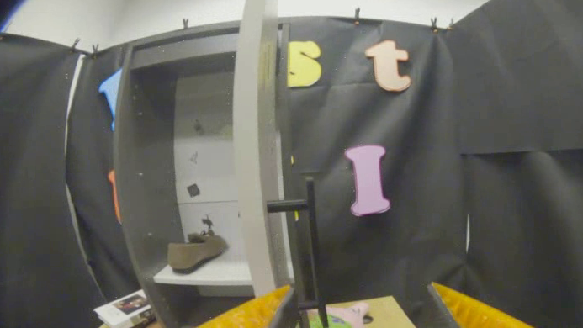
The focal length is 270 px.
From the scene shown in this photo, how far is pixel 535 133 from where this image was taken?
55.8cm

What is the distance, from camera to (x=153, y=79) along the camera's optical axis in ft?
2.146

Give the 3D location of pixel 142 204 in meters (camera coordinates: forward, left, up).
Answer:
(0.608, 0.388, -0.106)

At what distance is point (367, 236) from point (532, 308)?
761 millimetres

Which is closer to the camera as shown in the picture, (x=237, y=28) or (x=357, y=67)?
(x=237, y=28)

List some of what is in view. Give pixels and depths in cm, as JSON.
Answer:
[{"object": "white shelf", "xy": [211, 272], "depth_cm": 58.9}]

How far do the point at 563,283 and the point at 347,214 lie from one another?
0.884m

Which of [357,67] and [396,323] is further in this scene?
[357,67]

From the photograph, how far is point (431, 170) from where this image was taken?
1.020m

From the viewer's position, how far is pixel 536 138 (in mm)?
557

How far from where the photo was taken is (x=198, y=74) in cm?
73.3

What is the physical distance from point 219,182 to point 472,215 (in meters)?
0.981

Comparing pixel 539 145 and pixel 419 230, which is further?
pixel 419 230

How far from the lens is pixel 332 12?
1.134 metres

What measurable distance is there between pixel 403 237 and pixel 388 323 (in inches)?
17.28

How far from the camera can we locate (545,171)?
527 millimetres

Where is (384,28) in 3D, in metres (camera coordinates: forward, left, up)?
(1.087, -0.393, 0.759)

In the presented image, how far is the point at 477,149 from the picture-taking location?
34.06 inches
